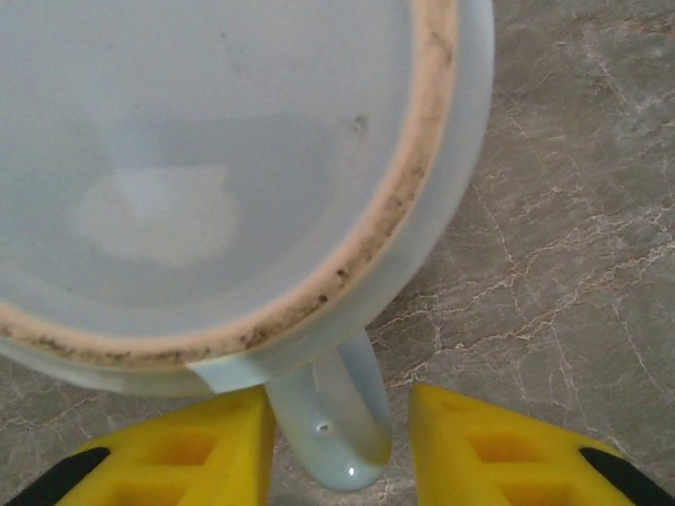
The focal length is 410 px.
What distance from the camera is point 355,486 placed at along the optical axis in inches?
3.82

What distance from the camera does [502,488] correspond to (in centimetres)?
5.5

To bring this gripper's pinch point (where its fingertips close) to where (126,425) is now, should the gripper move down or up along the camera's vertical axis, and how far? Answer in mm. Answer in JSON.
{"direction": "down", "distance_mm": 31}

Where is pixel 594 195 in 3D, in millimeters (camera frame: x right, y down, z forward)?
(83, -18, 135)

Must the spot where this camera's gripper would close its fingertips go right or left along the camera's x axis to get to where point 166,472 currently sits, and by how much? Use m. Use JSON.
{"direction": "left", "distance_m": 0.025}

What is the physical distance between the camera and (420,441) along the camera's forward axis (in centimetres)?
8.3

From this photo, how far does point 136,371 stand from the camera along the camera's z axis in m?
0.060

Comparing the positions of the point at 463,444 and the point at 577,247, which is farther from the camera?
the point at 577,247

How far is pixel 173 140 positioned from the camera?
0.196 ft

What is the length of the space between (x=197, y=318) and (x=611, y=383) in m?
0.144

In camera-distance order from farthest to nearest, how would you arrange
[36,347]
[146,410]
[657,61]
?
[146,410], [657,61], [36,347]

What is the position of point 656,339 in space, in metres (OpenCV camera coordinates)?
(0.107, 0.031, 0.138)

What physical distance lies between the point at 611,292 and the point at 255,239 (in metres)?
0.130

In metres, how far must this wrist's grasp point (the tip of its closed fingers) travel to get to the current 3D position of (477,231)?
0.076

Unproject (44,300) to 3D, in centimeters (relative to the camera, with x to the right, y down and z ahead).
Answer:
(-4.5, 0.8, 6.1)

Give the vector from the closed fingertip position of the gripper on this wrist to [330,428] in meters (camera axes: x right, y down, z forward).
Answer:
(-0.003, 0.004, -0.004)

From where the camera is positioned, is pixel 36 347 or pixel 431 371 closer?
pixel 36 347

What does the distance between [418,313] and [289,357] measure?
0.289 ft

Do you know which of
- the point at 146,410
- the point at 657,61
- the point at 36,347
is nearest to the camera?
the point at 36,347

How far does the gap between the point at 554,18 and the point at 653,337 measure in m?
0.111

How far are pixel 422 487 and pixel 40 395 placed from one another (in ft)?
0.491

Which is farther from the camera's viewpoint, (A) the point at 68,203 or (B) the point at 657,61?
(B) the point at 657,61

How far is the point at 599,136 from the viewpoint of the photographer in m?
0.133

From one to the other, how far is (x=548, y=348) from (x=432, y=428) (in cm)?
8.8

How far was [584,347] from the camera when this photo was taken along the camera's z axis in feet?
0.460

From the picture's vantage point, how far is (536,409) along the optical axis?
0.144 m

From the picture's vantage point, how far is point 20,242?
0.200 ft
